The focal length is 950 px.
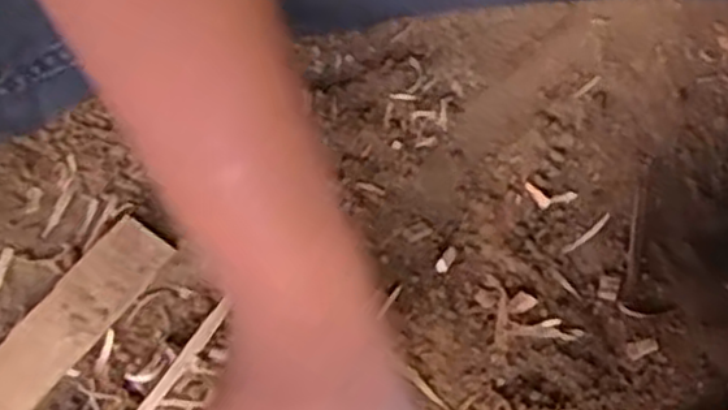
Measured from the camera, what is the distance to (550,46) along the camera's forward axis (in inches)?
19.32

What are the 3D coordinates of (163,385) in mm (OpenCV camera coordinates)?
(-88, 81, 440)

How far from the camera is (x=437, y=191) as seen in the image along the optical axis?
469 mm

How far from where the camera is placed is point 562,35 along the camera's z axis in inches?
19.34

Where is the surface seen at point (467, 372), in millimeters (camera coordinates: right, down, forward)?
(47, 74, 417)

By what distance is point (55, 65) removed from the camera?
0.417 meters

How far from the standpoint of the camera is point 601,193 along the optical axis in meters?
0.442

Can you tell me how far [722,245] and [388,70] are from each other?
7.71 inches

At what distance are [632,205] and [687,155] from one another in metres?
0.039

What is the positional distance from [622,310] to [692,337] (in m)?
0.032

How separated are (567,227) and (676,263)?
53 mm

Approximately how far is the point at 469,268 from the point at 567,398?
7.6 centimetres

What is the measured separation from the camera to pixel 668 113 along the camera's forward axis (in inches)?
17.93

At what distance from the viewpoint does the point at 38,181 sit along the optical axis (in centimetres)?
50.7

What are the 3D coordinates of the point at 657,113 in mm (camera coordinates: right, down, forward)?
(146, -45, 457)

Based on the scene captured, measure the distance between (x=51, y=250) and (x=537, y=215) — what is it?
240 millimetres

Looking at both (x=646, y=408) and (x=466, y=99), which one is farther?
(x=466, y=99)

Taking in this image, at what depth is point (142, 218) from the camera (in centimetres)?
48.0

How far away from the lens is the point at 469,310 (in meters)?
0.427
